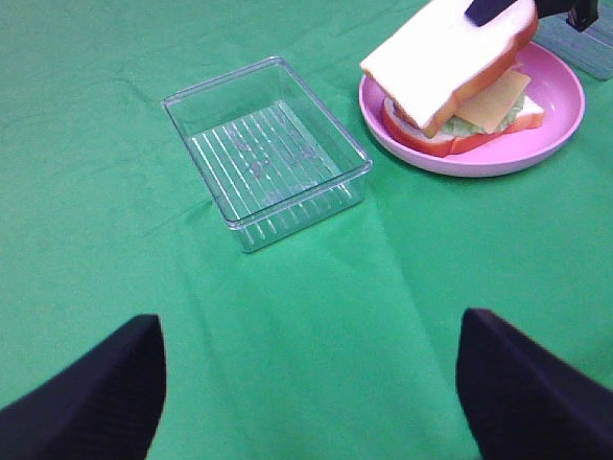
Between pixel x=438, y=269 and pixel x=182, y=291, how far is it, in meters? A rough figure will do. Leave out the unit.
0.21

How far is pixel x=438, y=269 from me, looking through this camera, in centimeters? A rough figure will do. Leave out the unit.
42

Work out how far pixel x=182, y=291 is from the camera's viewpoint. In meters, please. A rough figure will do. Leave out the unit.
0.43

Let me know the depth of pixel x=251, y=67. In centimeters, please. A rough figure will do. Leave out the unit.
53

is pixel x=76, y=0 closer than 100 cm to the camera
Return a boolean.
true

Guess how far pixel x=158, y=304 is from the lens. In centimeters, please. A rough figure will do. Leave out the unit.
42

